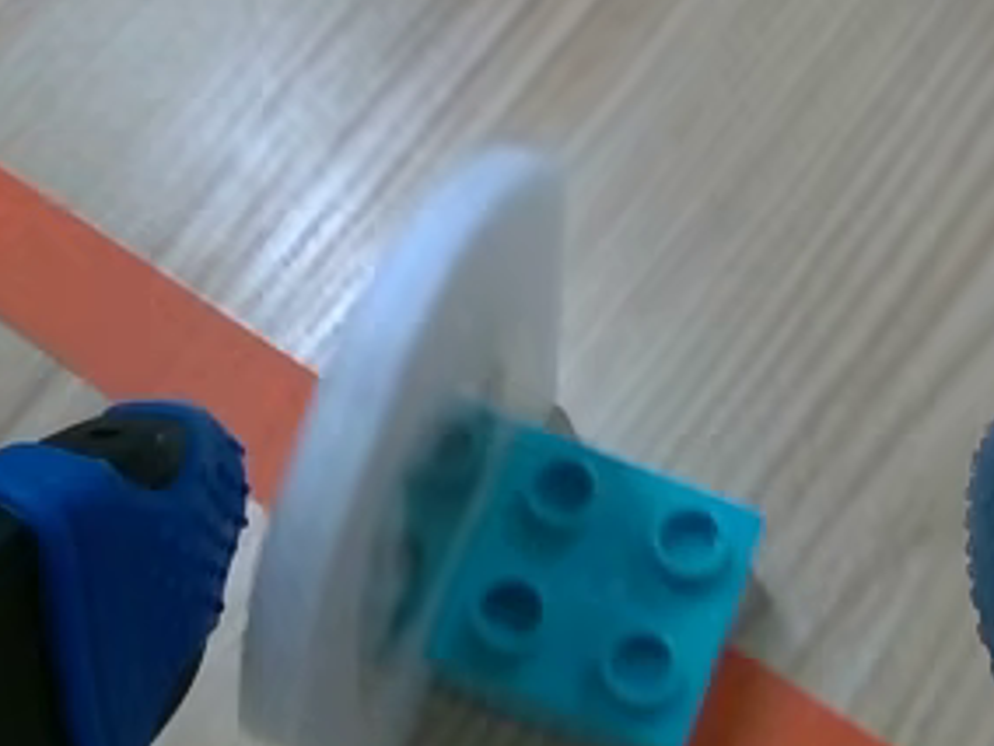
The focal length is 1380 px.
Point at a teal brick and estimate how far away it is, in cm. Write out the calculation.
Pixel: (596, 590)
Endpoints: (508, 716), (612, 456)
Size in the image = sqrt((612 - 508)^2 + (716 - 456)^2) = 280 px
Physical size: about 3.5 cm
Depth = focal length * physical size / size in the image = 1380 * 3.5 / 280 = 17.2 cm
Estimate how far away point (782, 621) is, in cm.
18.5
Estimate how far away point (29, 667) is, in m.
0.100
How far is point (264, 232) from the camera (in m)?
0.217
